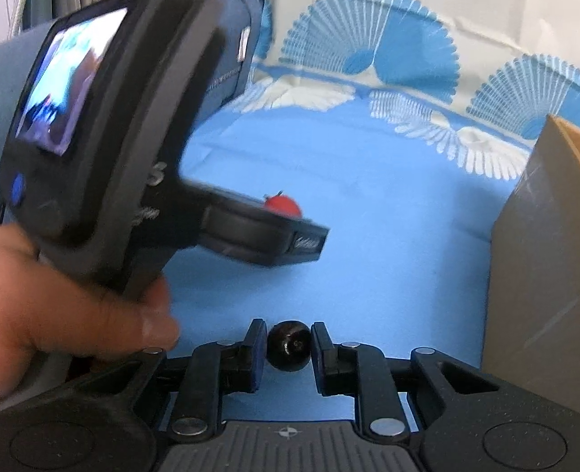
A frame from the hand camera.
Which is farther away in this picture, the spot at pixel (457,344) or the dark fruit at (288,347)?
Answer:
the spot at pixel (457,344)
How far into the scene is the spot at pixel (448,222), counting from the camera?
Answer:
0.301m
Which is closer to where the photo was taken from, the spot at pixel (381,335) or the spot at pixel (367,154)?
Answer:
the spot at pixel (381,335)
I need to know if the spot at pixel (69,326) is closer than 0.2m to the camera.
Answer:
yes
